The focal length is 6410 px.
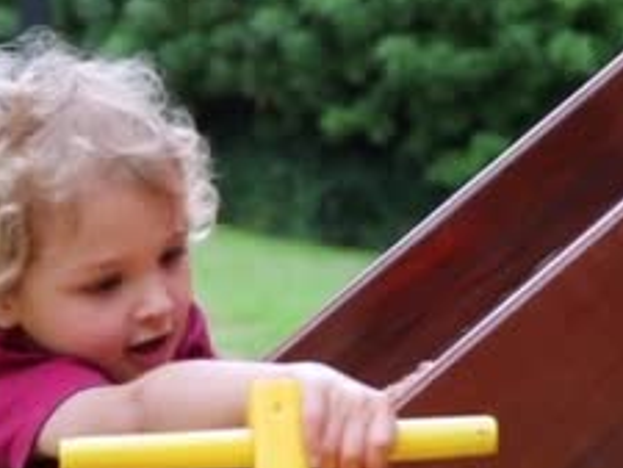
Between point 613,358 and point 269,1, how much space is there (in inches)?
757

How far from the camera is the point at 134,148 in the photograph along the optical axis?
641 centimetres

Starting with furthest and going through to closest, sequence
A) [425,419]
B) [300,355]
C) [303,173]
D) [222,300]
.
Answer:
[303,173] > [222,300] > [300,355] > [425,419]

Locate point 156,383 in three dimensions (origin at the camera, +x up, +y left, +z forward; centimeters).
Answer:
(-15, 15, 622)

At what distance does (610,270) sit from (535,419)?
16cm

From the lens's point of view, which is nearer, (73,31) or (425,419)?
(425,419)

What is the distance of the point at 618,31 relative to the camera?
942 inches

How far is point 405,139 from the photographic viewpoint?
82.3ft

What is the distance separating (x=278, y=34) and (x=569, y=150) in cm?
1726

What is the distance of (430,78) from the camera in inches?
948

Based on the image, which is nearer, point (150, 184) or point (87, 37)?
point (150, 184)

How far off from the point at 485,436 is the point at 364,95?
63.7ft

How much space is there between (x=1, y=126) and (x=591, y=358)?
837 mm

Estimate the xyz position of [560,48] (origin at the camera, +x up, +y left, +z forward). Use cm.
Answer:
(68, -91, 2347)

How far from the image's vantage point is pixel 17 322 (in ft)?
21.2

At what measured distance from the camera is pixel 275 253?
24.5 meters

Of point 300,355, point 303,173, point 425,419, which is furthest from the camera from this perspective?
point 303,173

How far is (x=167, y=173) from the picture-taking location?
6.40m

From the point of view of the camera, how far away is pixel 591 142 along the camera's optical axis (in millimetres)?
7767

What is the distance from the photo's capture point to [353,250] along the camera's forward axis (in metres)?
25.2

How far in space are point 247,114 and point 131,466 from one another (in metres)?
21.0

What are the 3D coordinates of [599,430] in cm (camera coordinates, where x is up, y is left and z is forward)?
(-18, -27, 596)

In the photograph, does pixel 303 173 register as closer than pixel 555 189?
No
